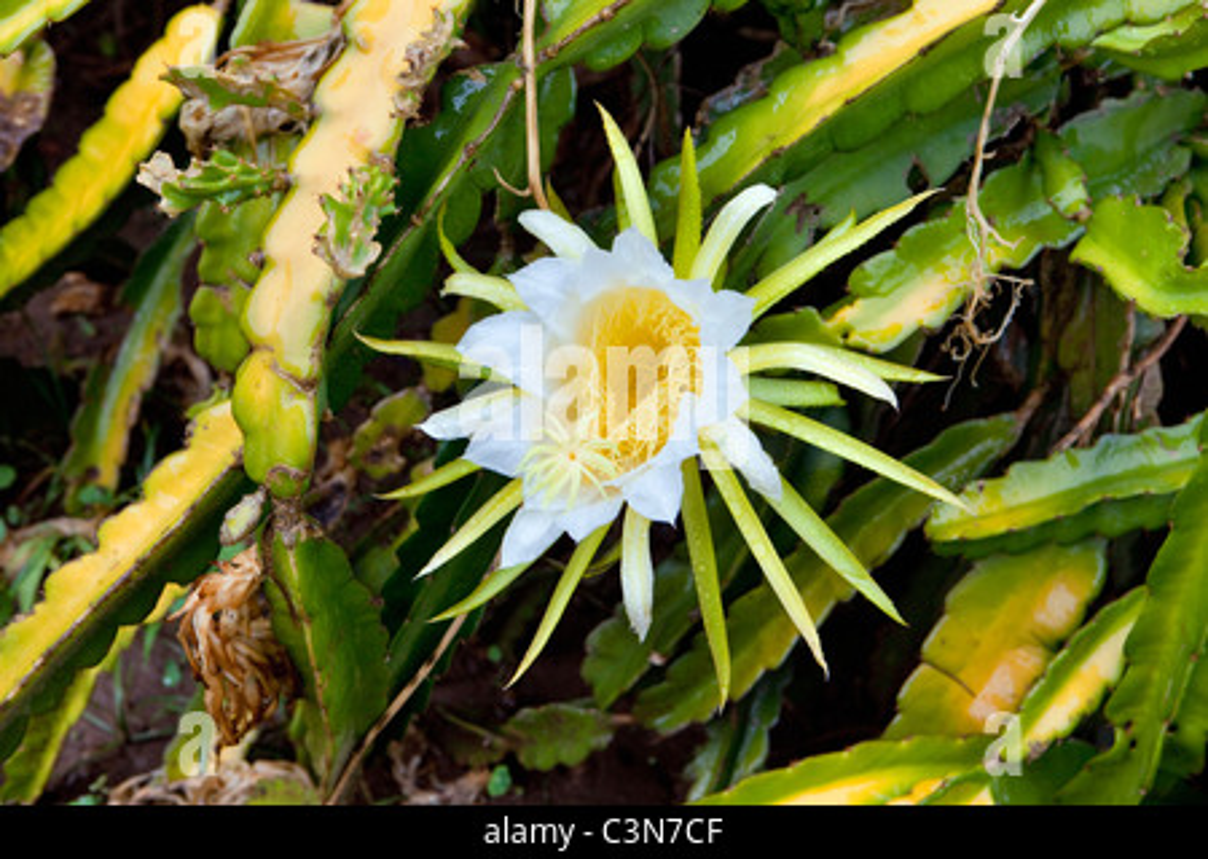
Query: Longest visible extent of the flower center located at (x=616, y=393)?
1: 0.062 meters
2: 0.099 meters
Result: 2
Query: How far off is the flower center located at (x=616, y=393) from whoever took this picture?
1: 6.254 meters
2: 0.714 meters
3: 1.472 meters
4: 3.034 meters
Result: 2
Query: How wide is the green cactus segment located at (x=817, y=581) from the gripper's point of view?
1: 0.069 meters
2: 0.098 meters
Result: 1
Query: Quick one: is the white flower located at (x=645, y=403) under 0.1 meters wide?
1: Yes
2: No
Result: 2
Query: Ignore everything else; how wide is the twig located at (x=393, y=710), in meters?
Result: 0.006 meters
